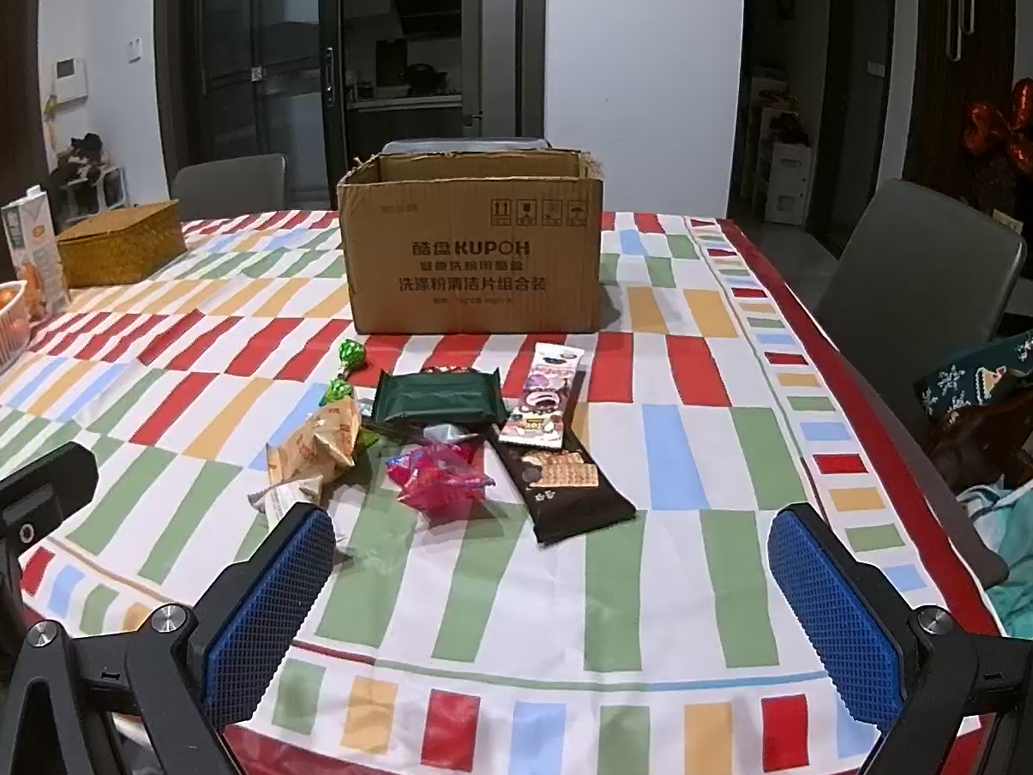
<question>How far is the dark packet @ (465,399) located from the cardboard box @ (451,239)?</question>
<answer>6.2 inches.</answer>
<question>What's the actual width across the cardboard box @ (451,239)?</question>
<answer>9.0 inches.</answer>
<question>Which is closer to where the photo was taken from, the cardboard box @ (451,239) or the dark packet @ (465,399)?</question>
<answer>The dark packet.</answer>
